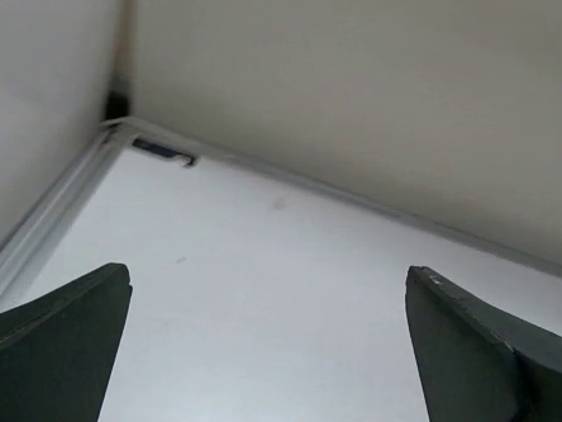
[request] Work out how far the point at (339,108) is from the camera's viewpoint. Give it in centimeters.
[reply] I'd estimate 79.2 centimeters.
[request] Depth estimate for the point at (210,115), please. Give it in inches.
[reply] Depth: 33.6 inches.
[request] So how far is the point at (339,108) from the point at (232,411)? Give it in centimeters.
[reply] That's roughly 47.7 centimeters.
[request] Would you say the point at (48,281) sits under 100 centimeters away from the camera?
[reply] Yes
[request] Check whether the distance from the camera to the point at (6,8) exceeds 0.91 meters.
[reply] No
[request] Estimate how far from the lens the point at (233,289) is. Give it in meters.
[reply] Its depth is about 0.679 meters.
